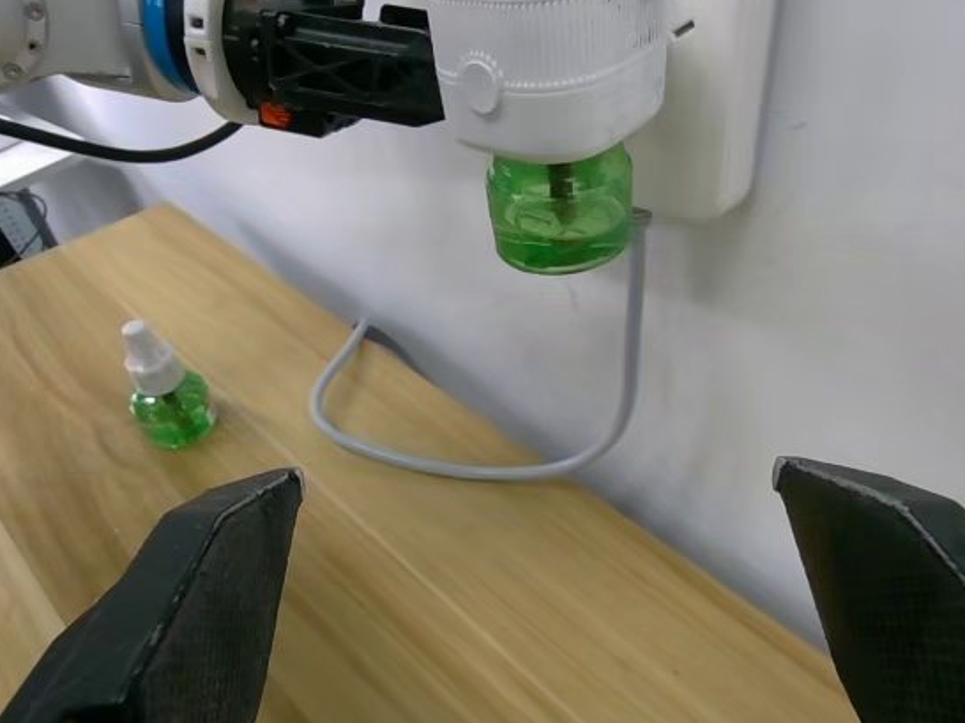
The true width of the white cap @ (154,370) is 1.0 inches.
The true width of the bottle @ (170,405) is 1.4 inches.
From the viewpoint of this photo, the bottle @ (170,405) is 15.4 inches away.
From the lens, the white cap @ (154,370) is about 14.8 inches away.
Lengthwise, the white cap @ (154,370) comes in at around 1.7 inches.
